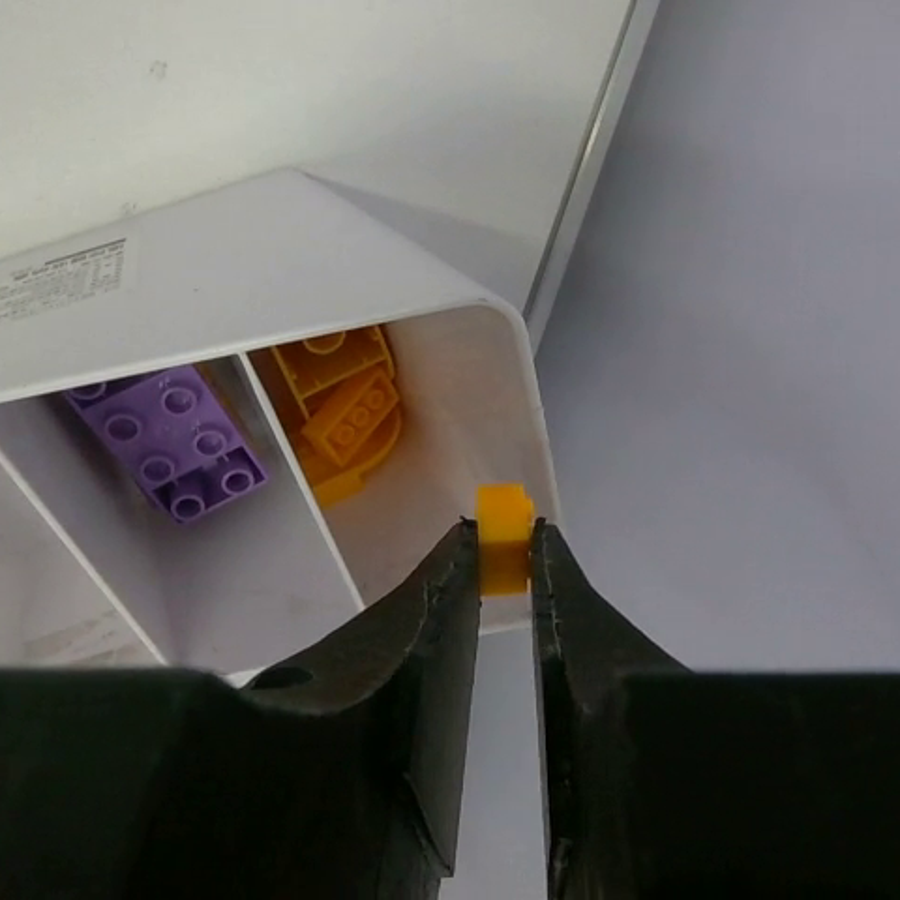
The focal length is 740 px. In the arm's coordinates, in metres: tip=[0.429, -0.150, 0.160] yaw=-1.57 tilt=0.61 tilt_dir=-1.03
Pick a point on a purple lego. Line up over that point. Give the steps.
Purple lego: pixel (164, 422)
Spot straight below the gripper: (504, 537)
Gap right in the image ≈ -0.054 m
Gap up in the image ≈ -0.008 m, ignoring height (the point only appears above the landing spot because of the viewpoint)
Image right, in the arm's axes = (cos(yaw), sin(yaw)) = (cos(-1.57), sin(-1.57)) = (0.001, -1.000)
Image up, in the arm's axes = (-sin(yaw), cos(yaw)) = (1.000, 0.001)
Move = gap right * image right + gap up * image up = -0.054 * (0.001, -1.000) + (-0.008) * (1.000, 0.001) = (-0.008, 0.054) m
New position = tip + move = (0.429, -0.150) + (-0.008, 0.054) = (0.421, -0.096) m
Length of the move = sqrt((-0.008)^2 + 0.054^2) = 0.055 m
Lined up already (within 0.02 m)? 0.055 >= 0.02, so no
